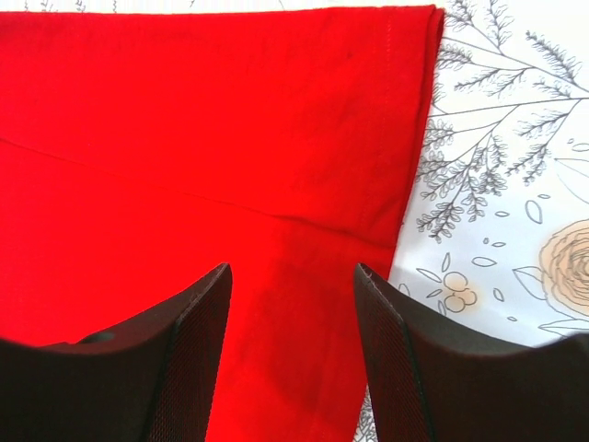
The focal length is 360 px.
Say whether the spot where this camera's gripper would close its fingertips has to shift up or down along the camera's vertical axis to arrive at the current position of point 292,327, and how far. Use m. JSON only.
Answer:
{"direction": "down", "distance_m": 0.034}

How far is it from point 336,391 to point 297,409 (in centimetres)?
2.6

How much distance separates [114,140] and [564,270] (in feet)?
0.801

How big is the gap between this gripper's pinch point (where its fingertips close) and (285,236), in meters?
0.038

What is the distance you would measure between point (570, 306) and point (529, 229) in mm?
33

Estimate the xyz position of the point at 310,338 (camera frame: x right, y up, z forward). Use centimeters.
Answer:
(0.8, -5.8, 18.4)

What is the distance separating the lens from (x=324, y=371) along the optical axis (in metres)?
0.183

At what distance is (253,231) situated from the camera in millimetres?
191

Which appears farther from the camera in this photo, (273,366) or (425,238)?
(273,366)

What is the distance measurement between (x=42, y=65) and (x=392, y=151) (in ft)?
0.804

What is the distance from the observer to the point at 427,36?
0.144 metres

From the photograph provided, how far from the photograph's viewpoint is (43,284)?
267 millimetres

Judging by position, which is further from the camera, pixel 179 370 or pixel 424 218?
pixel 424 218

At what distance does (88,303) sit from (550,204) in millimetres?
273

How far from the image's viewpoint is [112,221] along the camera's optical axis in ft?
0.760

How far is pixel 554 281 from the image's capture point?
14.2 cm

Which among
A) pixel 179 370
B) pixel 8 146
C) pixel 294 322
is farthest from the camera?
pixel 8 146

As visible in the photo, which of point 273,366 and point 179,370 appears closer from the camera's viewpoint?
point 179,370

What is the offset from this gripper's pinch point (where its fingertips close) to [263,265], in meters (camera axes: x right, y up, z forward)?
(-0.015, -0.002, 0.042)

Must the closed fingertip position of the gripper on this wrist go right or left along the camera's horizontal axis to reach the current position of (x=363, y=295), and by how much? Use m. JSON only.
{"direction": "right", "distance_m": 0.026}

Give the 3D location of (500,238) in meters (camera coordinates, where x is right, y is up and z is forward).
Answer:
(0.085, -0.006, 0.149)

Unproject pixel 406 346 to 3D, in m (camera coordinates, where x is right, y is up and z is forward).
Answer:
(0.024, -0.027, 0.079)

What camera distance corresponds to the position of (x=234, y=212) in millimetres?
195

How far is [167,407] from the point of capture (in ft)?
0.253

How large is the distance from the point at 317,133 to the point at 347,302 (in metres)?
0.082

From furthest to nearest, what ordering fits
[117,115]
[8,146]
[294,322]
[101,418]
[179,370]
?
[8,146] > [117,115] > [294,322] > [179,370] > [101,418]

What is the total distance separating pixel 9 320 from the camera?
0.288 meters
